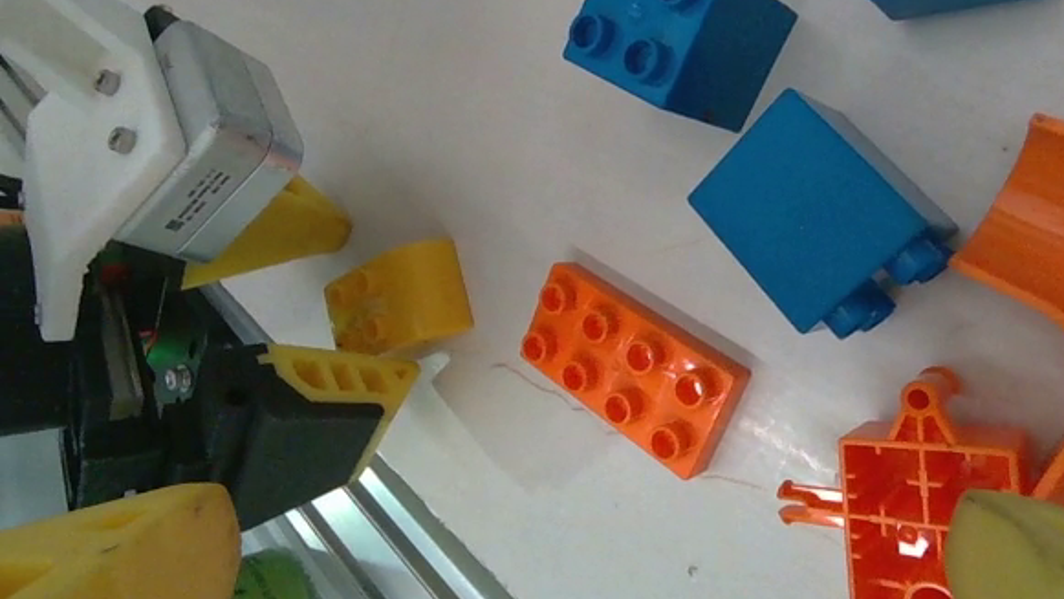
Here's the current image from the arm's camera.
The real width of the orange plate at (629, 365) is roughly 0.03 metres.
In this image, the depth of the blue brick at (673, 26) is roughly 0.15 metres.
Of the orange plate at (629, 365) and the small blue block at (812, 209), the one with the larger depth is the orange plate.
